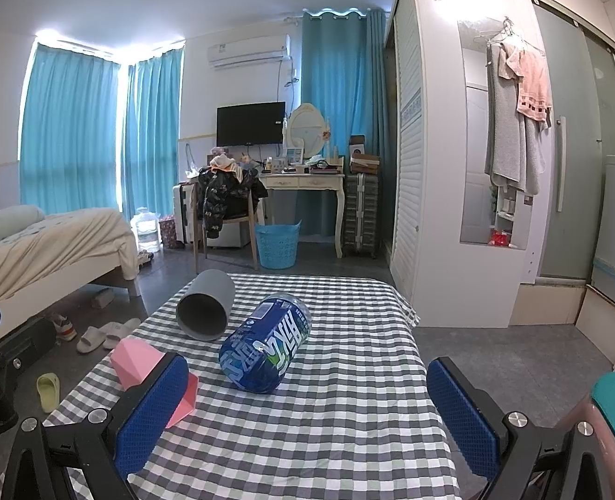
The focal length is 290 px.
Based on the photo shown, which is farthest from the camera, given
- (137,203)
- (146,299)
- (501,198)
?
(137,203)

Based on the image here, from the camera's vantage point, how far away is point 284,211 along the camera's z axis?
9.374 ft

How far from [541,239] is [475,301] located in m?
0.52

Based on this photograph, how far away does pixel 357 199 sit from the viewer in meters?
2.34

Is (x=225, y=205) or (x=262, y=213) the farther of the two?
(x=262, y=213)

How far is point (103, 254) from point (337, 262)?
5.722 feet

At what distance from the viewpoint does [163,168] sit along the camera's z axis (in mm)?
3112

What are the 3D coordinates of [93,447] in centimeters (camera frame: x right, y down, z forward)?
(-5.3, 4.6, 4.2)

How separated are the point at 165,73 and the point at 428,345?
390.6cm

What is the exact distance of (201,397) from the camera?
249 mm

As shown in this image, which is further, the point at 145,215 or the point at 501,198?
the point at 145,215

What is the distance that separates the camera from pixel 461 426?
0.07 m

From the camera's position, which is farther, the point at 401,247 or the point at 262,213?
the point at 262,213

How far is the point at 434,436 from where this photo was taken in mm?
193

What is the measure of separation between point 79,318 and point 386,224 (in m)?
2.43

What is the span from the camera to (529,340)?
3.630ft

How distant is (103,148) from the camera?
272.6cm

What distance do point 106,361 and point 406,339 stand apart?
1.303 ft

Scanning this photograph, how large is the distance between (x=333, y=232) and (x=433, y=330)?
5.285ft

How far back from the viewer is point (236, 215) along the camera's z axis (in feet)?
6.49

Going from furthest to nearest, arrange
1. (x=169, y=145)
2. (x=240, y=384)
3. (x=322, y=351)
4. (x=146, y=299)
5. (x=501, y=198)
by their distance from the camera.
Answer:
1. (x=169, y=145)
2. (x=146, y=299)
3. (x=501, y=198)
4. (x=322, y=351)
5. (x=240, y=384)

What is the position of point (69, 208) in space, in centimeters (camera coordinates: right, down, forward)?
(-261.2, -52.2, 233.0)

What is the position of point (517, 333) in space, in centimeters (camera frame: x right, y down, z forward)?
(113.9, 42.3, 119.3)
